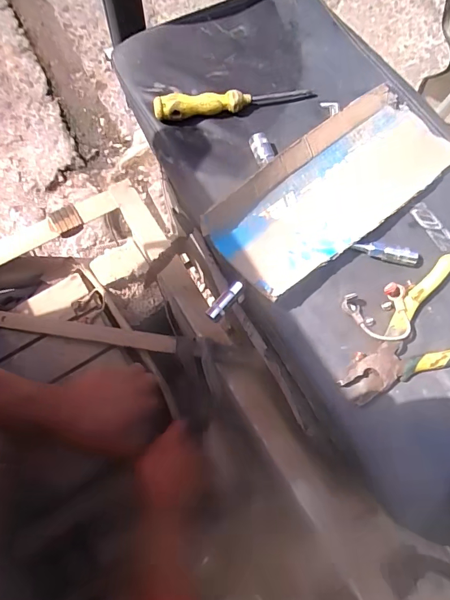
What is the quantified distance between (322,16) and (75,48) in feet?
4.37

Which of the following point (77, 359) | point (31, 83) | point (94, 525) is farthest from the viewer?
point (31, 83)

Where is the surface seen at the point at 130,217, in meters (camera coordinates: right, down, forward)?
(-0.306, -0.267, 1.352)

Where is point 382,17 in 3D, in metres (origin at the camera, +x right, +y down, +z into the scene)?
(0.598, -1.072, 1.590)

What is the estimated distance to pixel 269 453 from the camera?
1.990 feet

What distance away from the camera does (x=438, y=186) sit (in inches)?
19.58

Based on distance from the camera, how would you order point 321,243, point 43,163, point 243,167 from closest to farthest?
point 321,243, point 243,167, point 43,163

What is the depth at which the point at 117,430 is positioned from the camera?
0.52 meters

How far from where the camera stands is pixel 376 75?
54.3 centimetres

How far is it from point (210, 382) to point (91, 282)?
276mm

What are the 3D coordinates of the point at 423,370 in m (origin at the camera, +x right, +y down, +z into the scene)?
(0.199, 0.071, 0.420)

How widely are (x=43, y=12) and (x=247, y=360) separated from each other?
1.91 m

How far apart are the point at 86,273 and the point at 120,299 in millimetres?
73

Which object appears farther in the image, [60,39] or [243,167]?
[60,39]

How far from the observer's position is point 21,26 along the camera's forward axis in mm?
1620

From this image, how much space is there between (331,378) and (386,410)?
0.06 meters

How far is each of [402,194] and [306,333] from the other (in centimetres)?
20.2

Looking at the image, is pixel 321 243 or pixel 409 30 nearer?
pixel 321 243

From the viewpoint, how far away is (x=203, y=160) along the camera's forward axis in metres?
0.52

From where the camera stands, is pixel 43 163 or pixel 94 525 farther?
pixel 43 163

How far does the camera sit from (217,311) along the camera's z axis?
0.44 m

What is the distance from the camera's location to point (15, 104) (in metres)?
1.49

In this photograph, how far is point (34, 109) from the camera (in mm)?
1470
